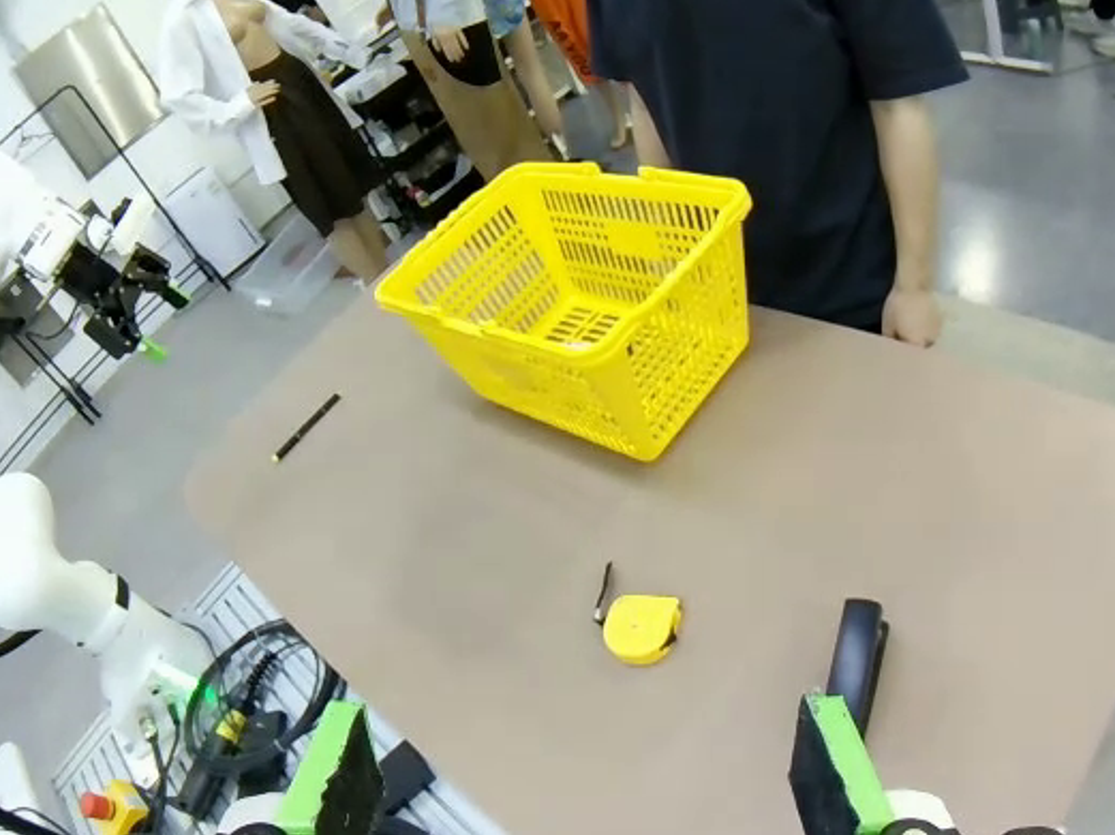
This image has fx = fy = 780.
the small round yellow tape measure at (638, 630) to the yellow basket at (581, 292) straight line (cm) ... 49.6
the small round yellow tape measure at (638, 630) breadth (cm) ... 6.2
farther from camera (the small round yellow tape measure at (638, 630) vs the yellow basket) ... yellow basket
